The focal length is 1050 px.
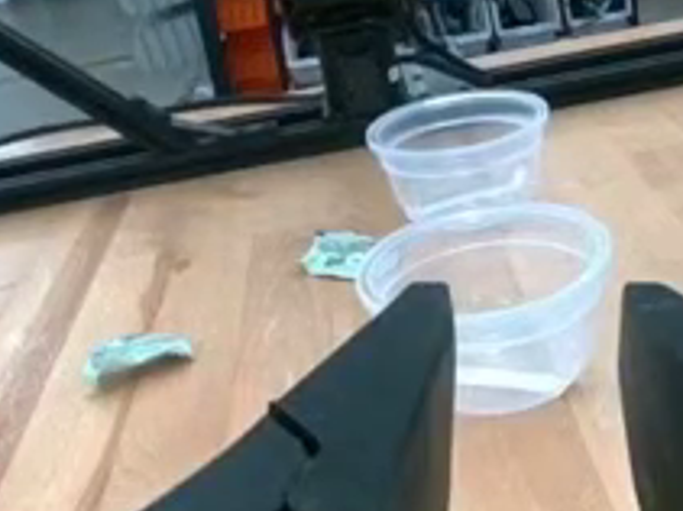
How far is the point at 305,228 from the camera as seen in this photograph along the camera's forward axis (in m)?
0.639

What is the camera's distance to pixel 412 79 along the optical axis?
30.78 inches

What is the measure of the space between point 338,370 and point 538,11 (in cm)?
240.9

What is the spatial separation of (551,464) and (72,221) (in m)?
0.441

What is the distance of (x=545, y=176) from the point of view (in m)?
0.639

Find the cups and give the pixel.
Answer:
(490,302)

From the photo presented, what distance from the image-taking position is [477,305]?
47.5cm

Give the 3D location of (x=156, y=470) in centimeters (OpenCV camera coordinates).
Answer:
(-7.2, 8.5, 43.8)

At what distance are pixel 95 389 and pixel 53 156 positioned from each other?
1.129 ft

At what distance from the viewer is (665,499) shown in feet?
0.298

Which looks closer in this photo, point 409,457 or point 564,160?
point 409,457

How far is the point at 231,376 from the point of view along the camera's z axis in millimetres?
494

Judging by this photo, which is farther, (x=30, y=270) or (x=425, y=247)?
(x=30, y=270)

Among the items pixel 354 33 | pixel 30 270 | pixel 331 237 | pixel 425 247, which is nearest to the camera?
pixel 425 247

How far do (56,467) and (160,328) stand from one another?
114 millimetres

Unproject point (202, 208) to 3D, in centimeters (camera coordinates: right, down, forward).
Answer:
(-9.1, -3.3, 70.6)

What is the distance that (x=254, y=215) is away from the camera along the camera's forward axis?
0.674m

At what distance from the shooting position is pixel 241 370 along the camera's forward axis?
0.496 m
